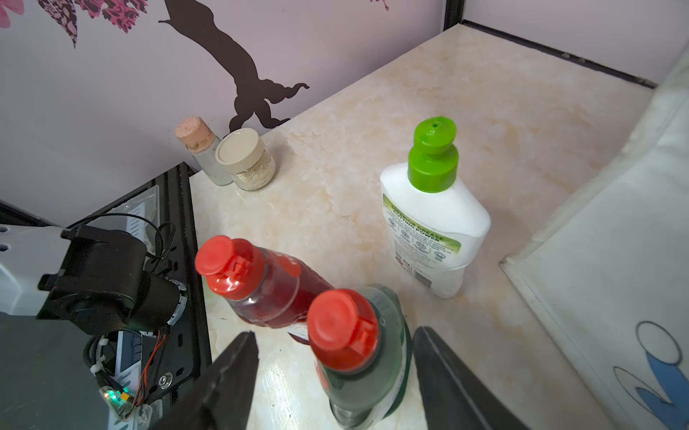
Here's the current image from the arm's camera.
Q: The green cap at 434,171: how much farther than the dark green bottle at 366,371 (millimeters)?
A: 37 mm
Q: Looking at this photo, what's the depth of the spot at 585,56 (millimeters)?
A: 431 mm
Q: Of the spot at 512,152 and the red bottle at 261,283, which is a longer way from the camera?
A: The spot at 512,152
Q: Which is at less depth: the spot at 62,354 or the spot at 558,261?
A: The spot at 558,261
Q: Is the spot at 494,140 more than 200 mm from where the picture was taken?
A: Yes
